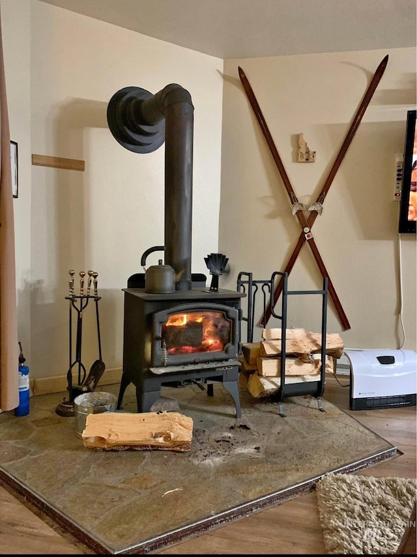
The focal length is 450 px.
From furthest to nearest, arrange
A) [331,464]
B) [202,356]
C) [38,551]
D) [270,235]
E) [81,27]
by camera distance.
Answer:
[270,235], [81,27], [202,356], [331,464], [38,551]

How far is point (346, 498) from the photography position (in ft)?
5.63

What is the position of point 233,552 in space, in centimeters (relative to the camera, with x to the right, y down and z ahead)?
(8, 89, 146)

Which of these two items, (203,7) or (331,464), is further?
(203,7)

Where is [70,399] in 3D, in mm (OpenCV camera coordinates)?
(-806, 706, 2613)

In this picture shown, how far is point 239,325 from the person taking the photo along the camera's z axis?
8.25 ft

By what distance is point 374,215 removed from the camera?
129 inches

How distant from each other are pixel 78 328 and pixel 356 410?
1.73 metres

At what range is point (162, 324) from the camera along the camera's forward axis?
7.46 feet

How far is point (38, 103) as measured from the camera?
8.96 feet

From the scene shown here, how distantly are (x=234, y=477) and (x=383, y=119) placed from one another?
2649 mm

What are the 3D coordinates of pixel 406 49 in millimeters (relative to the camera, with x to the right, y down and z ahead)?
(1388, -1605, 3141)

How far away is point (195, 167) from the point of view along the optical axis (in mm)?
3379

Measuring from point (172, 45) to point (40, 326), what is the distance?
2152 millimetres

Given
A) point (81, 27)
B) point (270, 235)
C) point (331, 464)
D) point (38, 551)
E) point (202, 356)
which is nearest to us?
point (38, 551)

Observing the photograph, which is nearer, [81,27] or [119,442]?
[119,442]

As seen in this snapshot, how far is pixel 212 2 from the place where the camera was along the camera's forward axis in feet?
8.74

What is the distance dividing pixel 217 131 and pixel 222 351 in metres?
1.85

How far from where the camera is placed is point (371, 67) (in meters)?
3.21

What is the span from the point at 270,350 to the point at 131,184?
4.87ft

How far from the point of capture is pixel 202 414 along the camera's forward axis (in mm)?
2557

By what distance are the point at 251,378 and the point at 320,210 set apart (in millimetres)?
1373

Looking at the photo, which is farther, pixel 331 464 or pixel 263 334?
pixel 263 334
